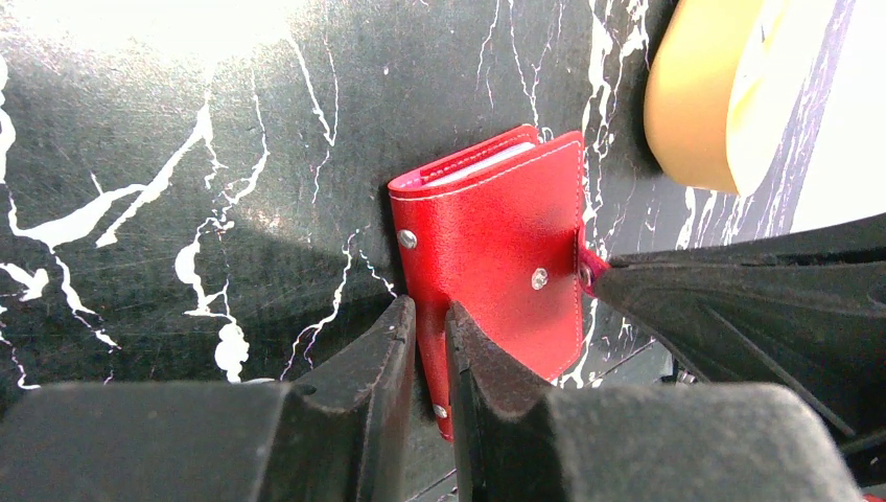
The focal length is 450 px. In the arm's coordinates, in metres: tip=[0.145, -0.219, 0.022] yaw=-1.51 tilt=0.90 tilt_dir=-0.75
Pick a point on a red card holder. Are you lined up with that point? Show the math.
Red card holder: at (487, 222)
Going straight down, the gripper lands at: (427, 309)
Error right in the image ≈ 0.017 m
Error up in the image ≈ 0.029 m
Image right, in the arm's axes = (cos(yaw), sin(yaw)) = (cos(-1.51), sin(-1.51)) = (0.061, -0.998)
Image up, in the arm's axes = (-sin(yaw), cos(yaw)) = (0.998, 0.061)
Move = error right × image right + error up × image up = 0.017 × (0.061, -0.998) + 0.029 × (0.998, 0.061) = (0.030, -0.015) m
Target = tip + move = (0.145, -0.219) + (0.030, -0.015) = (0.175, -0.234) m
Length of the move = √(0.030² + (-0.015)²) = 0.034 m
Lined up (within 0.02 m)? 0.034 ≥ 0.02, so no
